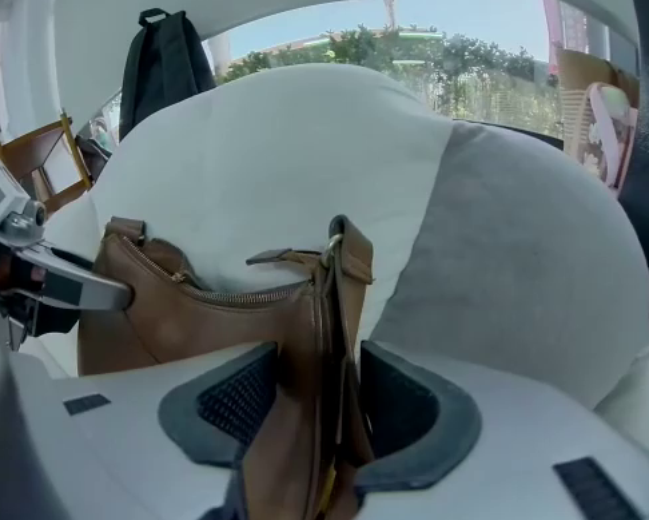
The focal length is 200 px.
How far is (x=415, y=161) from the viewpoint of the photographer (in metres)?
0.13

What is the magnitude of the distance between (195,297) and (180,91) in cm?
50.5

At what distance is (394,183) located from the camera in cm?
13.4

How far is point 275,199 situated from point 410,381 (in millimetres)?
144

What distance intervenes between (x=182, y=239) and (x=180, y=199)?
4.2cm

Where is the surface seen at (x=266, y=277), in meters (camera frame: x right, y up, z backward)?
(-0.046, -0.014, -0.156)

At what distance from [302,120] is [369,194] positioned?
0.08 meters

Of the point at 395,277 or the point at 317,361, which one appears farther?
the point at 395,277

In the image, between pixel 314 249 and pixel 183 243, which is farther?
pixel 183 243

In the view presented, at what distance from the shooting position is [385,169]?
0.435ft

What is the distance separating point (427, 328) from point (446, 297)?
0.92 inches

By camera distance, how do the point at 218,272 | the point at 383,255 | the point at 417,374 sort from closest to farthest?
the point at 417,374
the point at 383,255
the point at 218,272

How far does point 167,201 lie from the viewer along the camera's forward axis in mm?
176

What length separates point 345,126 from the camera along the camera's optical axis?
0.433ft

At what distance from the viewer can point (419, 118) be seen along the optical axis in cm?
12.4

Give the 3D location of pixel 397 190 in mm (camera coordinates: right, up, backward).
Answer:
(53, 49, -135)

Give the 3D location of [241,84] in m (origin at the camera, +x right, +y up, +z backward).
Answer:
(-0.087, 0.182, -0.156)

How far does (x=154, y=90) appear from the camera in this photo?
315 mm

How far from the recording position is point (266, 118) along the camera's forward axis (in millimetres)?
147

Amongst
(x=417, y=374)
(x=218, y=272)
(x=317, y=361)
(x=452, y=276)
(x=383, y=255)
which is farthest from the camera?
(x=218, y=272)

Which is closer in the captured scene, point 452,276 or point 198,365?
point 198,365

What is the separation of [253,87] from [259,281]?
0.19m

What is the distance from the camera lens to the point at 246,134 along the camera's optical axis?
0.15 m
